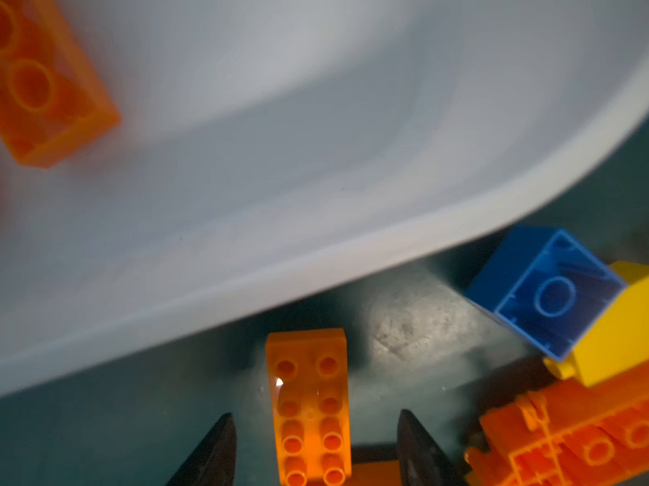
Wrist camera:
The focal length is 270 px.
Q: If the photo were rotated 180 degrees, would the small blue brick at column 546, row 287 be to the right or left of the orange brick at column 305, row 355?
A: Left
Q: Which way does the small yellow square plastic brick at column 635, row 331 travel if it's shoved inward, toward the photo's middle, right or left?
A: Left
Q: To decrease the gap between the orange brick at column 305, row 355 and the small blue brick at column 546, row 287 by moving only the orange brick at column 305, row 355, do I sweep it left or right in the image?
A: Right
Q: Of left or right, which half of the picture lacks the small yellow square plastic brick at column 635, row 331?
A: Left
